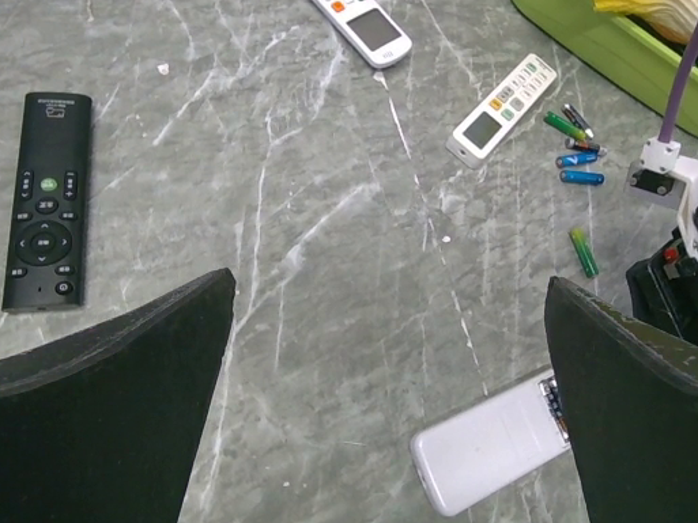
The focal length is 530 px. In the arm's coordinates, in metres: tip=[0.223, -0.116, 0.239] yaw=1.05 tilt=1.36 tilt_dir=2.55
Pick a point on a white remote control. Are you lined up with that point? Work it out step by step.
White remote control: at (355, 15)
Spot straight below the gripper: (286, 401)
Offset right in the picture: about 0.018 m
Offset up in the picture: about 0.324 m
Picture right, in the arm's axes = (cos(yaw), sin(yaw)) = (cos(1.05), sin(1.05)) = (0.498, 0.867)
Picture up, in the arm's axes = (-sin(yaw), cos(yaw)) = (-0.867, 0.498)
Move = offset right * picture right + offset up * picture up = 0.018 * (0.498, 0.867) + 0.324 * (-0.867, 0.498) = (-0.272, 0.177) m
Target = tip + move = (0.223, -0.116) + (-0.272, 0.177) = (-0.049, 0.061) m
Length of the move = sqrt((-0.272)^2 + 0.177^2) = 0.325 m
Lined up (within 0.02 m)? 0.325 >= 0.02, so no
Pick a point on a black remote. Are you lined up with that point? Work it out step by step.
Black remote: at (48, 226)
Spot straight below the gripper: (286, 401)
Offset right in the picture: about -0.160 m
Offset up in the picture: about 0.092 m
Picture right, in the arm's axes = (cos(yaw), sin(yaw)) = (cos(1.05), sin(1.05)) = (0.498, 0.867)
Picture up, in the arm's axes = (-sin(yaw), cos(yaw)) = (-0.867, 0.498)
Move = offset right * picture right + offset up * picture up = -0.160 * (0.498, 0.867) + 0.092 * (-0.867, 0.498) = (-0.159, -0.093) m
Target = tip + move = (0.223, -0.116) + (-0.159, -0.093) = (0.064, -0.209) m
Length of the move = sqrt((-0.159)^2 + (-0.093)^2) = 0.184 m
Lined up (within 0.02 m)? 0.184 >= 0.02, so no
